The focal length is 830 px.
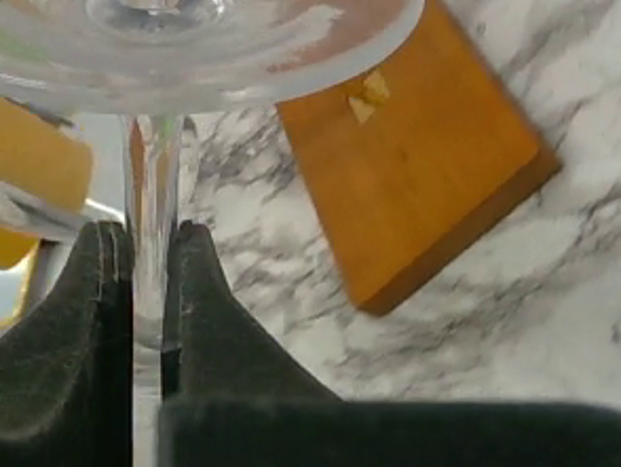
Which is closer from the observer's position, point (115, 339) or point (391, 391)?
point (115, 339)

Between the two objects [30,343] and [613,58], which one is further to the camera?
[613,58]

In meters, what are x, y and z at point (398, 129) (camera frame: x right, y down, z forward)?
(0.045, -0.054, 0.440)

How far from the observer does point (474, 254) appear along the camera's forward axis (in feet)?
1.34

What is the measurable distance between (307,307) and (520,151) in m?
0.16

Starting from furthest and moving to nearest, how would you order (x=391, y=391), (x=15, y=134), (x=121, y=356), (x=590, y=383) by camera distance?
(x=391, y=391) → (x=590, y=383) → (x=15, y=134) → (x=121, y=356)

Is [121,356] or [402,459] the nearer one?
[402,459]

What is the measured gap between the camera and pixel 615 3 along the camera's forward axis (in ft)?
1.28

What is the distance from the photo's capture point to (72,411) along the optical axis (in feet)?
0.23

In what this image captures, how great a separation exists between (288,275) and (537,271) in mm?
164

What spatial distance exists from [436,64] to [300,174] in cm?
10.4

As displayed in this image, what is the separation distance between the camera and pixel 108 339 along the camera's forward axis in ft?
0.30

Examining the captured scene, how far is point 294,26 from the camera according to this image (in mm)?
93

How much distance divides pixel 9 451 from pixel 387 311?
1.304 feet

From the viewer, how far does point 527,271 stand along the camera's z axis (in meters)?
0.39

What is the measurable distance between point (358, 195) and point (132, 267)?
0.34 meters

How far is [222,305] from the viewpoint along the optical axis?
103 millimetres

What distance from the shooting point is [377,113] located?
45.6 cm

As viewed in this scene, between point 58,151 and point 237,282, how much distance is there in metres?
0.28

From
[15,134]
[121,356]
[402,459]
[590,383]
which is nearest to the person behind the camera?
[402,459]

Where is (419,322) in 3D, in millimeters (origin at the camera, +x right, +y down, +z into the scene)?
(51, 42, 422)

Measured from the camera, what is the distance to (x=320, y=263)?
19.12 inches

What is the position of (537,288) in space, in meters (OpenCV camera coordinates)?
(0.096, 0.023, 0.380)
